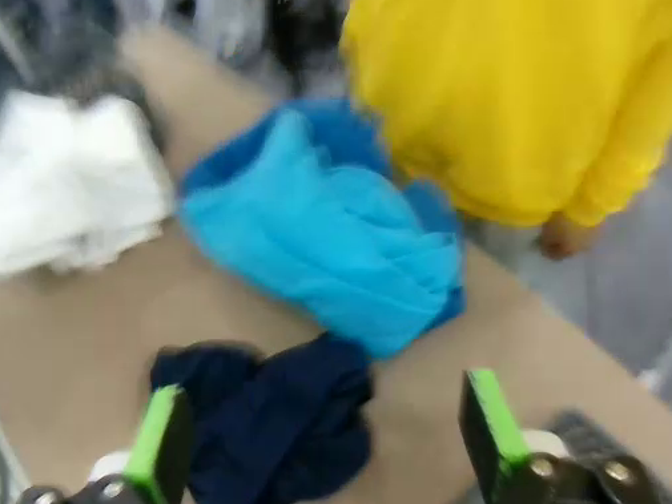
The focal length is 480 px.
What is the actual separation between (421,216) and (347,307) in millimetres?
164

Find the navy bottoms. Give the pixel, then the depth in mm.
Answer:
[274, 420], 392 mm

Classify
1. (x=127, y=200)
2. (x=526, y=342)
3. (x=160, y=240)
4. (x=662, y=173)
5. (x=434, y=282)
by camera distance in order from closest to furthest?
(x=434, y=282)
(x=526, y=342)
(x=127, y=200)
(x=160, y=240)
(x=662, y=173)

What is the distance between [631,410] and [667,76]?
36.7 cm

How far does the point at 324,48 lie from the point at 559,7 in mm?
1695

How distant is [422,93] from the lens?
0.604 metres

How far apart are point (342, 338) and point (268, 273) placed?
0.327 feet

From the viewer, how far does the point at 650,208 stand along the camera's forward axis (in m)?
1.558

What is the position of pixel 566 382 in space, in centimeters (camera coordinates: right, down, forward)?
(25.1, 14.1, 47.6)

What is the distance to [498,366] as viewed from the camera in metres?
0.492

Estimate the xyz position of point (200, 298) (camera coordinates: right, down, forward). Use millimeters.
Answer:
(-159, 54, 551)

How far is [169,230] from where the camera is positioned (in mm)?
595

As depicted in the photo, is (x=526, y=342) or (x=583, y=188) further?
(x=583, y=188)

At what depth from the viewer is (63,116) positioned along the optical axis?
0.531m

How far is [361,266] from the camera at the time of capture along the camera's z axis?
452mm

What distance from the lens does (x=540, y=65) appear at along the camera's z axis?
46.9 centimetres

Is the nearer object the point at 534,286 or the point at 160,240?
the point at 160,240

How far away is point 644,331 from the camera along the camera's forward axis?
1357mm
